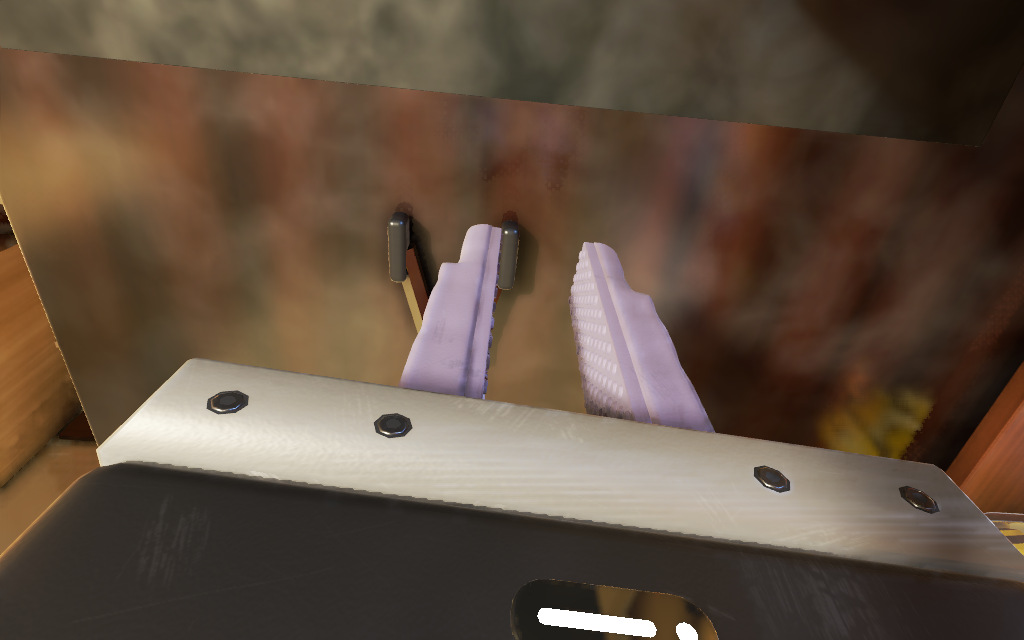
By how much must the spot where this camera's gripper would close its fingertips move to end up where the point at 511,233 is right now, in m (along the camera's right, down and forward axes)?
(-0.009, -0.019, 0.047)

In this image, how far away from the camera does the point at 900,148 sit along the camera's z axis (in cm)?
22.9

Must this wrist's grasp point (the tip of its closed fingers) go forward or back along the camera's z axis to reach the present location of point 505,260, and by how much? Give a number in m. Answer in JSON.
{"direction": "forward", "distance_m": 0.053}

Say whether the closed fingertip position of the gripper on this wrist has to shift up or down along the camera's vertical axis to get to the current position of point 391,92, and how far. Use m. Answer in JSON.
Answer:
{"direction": "up", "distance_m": 0.073}

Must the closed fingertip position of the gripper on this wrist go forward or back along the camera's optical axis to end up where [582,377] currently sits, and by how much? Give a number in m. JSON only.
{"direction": "back", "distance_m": 0.037}

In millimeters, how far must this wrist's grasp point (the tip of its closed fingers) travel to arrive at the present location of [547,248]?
68

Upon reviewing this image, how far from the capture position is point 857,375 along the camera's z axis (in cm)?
29.0

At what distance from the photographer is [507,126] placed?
0.729 ft

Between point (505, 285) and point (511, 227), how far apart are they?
0.027 m

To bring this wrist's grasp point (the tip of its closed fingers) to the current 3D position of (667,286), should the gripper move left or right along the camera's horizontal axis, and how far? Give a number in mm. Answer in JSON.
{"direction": "right", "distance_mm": 67}

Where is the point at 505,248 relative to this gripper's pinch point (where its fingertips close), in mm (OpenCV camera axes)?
(-11, -13, 50)

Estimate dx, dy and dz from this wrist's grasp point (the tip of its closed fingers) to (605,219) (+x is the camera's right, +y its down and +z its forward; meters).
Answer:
(0.034, -0.027, 0.059)

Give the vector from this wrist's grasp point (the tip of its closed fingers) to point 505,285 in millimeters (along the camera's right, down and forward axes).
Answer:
(-11, 3, 59)

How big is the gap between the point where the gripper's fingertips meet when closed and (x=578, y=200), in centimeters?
6.8

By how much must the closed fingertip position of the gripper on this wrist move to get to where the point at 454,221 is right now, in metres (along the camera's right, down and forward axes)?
(-0.034, -0.026, 0.058)

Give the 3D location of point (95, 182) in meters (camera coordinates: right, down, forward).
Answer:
(-0.179, -0.059, 0.231)

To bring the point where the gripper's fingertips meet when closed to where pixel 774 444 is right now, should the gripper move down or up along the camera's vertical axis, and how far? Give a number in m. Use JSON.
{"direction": "down", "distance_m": 0.036}

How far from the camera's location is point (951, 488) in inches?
3.00
